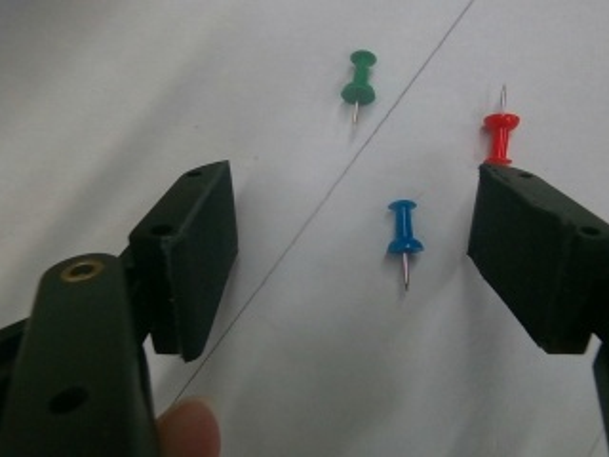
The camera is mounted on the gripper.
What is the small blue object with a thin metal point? It is a pushpin.
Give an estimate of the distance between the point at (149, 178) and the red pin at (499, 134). 9.4 centimeters.
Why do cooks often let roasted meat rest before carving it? Resting helps the meat hold on to more of its juices when it is cut.
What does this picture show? Three colored pushpins lie on a pale surface between the dark jaws of a gripper, with a fingertip showing at the bottom edge.
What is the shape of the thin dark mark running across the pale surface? It is a straight line.
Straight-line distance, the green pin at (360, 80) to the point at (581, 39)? 7.2 centimeters.
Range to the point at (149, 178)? 11.0 centimeters.
